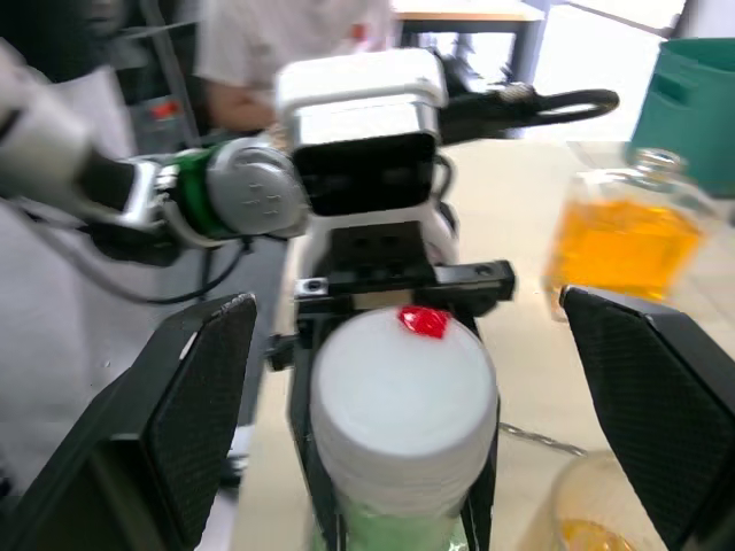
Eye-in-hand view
Q: Locate a person with one point. If it isn't there, say "skip".
A: [288, 35]
Q: From this vantage point, how far off is the cap at [396, 402], in millimetres? No need to be exact. Digits only. If it isn't there, say "skip".
A: 81
